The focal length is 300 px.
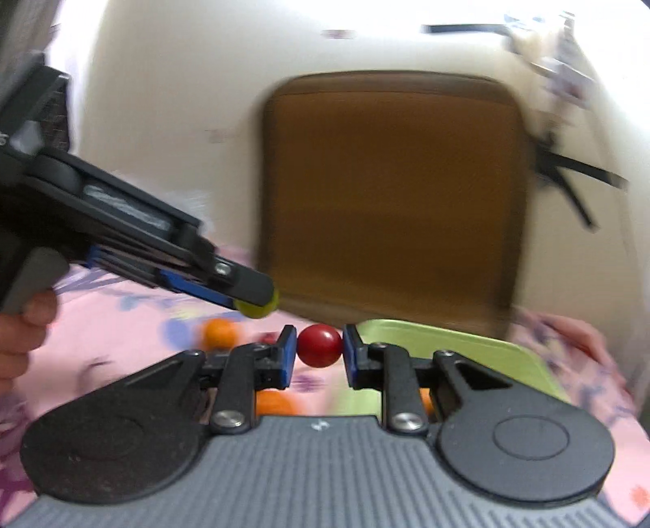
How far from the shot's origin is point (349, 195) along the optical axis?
0.391m

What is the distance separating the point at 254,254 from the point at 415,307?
25.9 centimetres

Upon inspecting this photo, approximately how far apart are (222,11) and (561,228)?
2.187 ft

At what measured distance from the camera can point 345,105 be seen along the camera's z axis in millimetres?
364

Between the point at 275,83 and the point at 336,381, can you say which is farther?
the point at 275,83

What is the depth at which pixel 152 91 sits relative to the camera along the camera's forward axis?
496 millimetres

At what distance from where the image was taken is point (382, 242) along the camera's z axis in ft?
1.267

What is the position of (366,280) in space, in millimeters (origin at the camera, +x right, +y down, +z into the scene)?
(65, 29, 402)

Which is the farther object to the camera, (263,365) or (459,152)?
(459,152)

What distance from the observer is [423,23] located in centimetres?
30.9

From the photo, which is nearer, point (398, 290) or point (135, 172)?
point (398, 290)

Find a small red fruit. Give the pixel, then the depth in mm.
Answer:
(320, 345), 134 mm

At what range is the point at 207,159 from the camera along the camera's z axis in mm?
481

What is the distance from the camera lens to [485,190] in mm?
323

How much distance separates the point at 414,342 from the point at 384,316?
105 millimetres

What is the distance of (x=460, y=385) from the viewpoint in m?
0.065

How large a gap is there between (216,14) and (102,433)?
0.637m

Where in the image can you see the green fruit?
(260, 310)

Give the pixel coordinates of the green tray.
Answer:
(447, 341)

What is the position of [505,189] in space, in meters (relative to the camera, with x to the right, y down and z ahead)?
(0.231, -0.085, 0.312)
